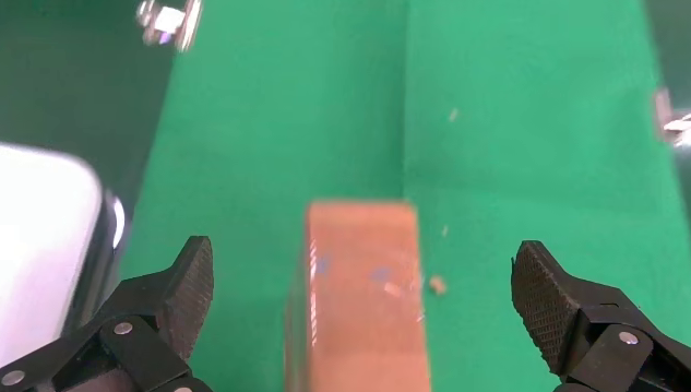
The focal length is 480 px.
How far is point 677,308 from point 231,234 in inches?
18.98

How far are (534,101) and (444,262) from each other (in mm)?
252

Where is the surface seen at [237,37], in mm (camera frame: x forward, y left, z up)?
(620, 139, 202)

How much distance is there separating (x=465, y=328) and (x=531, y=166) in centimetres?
21.2

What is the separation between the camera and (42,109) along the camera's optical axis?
1.853 feet

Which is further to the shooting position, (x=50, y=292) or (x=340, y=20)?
(x=340, y=20)

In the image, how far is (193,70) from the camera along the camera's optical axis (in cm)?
59.6

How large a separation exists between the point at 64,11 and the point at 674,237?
80.0 centimetres

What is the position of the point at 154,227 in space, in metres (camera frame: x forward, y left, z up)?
(0.503, 0.204, -0.034)

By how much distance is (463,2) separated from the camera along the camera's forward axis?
2.191 ft

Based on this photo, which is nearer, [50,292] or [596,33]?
[50,292]

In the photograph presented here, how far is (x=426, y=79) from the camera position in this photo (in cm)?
61.1

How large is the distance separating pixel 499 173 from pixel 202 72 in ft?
1.24

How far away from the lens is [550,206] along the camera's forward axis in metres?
0.54

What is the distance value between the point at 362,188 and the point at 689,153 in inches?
15.98

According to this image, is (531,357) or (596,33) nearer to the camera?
(531,357)

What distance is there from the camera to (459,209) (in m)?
0.53

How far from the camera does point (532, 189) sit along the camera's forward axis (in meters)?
0.55

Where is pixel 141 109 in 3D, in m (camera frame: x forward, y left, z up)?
(0.570, 0.244, 0.103)

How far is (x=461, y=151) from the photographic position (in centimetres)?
56.6

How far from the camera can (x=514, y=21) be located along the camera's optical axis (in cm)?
65.9
